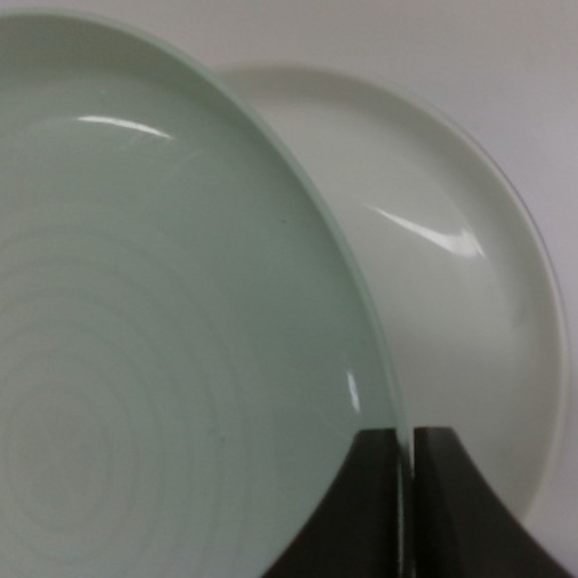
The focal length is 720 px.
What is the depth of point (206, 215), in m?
0.177
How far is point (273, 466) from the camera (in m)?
0.174
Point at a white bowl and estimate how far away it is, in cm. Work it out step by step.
Location: (487, 305)
Endpoints: (334, 72), (550, 463)
Size in the image = √((550 - 334)² + (463 - 72)²) = 447 px
Real size ≈ 13.4 cm
Distance from the camera = focal length · real size / size in the image = 720 · 13.4 / 447 = 21.6 cm
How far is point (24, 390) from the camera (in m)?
0.182
